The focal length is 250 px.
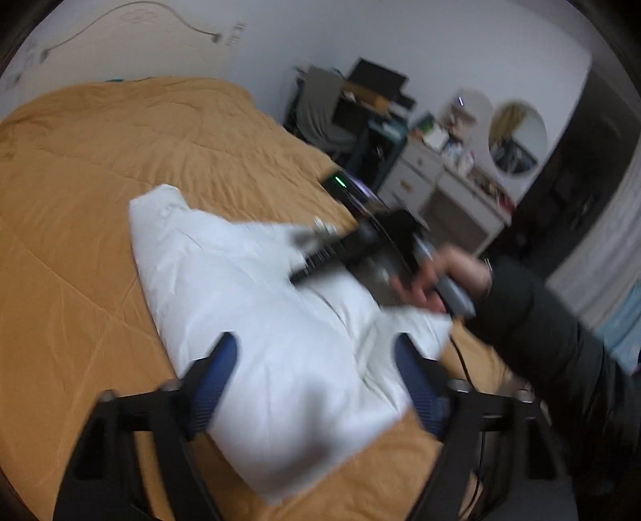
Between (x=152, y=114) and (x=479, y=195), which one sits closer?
(x=152, y=114)

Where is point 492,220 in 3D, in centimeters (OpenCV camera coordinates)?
(115.0, -32.0, 129.5)

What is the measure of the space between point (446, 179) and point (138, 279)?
5.670 feet

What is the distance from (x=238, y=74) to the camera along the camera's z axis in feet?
4.712

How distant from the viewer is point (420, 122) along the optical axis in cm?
149.6

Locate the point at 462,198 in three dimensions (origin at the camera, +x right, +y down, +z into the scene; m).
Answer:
(0.980, -0.472, 1.398)

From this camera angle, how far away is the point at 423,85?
1.505 m

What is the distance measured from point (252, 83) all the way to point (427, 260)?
7.034ft

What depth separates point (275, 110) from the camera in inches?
80.61

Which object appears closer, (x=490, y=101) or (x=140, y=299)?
(x=140, y=299)

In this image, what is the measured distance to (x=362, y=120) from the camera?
171.5cm

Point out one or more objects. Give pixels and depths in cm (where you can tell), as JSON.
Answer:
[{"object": "cluttered desk", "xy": [361, 104], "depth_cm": 159.6}, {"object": "green light", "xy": [341, 183]}, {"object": "round mirror", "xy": [517, 136]}, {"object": "white dresser", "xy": [441, 188], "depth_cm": 147.8}, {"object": "mustard-yellow quilt", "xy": [120, 160]}, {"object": "white puffy jacket", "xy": [257, 305]}]

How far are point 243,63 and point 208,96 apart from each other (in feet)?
2.708

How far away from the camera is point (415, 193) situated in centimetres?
163.1

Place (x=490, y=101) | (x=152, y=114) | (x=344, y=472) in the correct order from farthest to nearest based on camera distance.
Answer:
(x=490, y=101)
(x=152, y=114)
(x=344, y=472)

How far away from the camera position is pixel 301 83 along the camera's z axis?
74.87 inches

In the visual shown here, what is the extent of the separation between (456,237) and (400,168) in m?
0.639

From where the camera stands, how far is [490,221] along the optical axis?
130.5 centimetres
